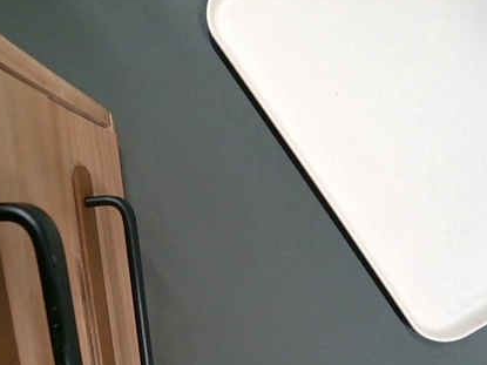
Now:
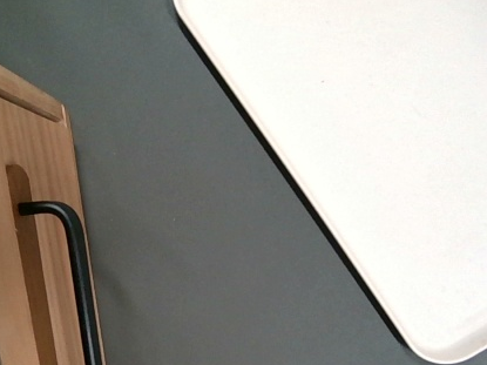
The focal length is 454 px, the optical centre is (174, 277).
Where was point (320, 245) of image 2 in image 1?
[334, 236]
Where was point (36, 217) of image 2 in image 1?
[96, 209]
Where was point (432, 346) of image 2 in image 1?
[432, 326]
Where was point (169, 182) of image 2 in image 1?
[201, 180]
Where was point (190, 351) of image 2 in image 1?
[217, 329]
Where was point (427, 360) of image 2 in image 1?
[428, 339]
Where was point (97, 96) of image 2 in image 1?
[140, 106]
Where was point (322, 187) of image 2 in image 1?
[335, 185]
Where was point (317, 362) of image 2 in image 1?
[330, 339]
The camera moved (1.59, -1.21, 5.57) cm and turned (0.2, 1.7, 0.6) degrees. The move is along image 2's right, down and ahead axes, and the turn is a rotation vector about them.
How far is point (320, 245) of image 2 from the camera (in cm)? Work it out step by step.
Match in image 1: (334, 236)
Lens distortion: small
Without the rotation = (334, 236) rotated by (-0.2, -1.7, -0.6) degrees = (319, 236)
Disparity in y = 236 − 245 = -9 px, too small to triangulate
Depth by eye ≈ 36.6 cm
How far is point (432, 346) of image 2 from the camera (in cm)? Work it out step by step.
Match in image 1: (432, 326)
Lens distortion: small
Without the rotation = (432, 326) rotated by (-0.2, -1.7, -0.6) degrees = (415, 324)
Disparity in y = 324 − 346 = -22 px
Pixels from centre = 324 − 277 = 47 px
Depth = (focal length × move down − pixels from centre × move ahead) / disparity = (454 × (-1.21) − 47 × 5.57) / (-22) = (-549.34 − 261.79) / (-22) = -811.13 / (-22) = 36.9 cm
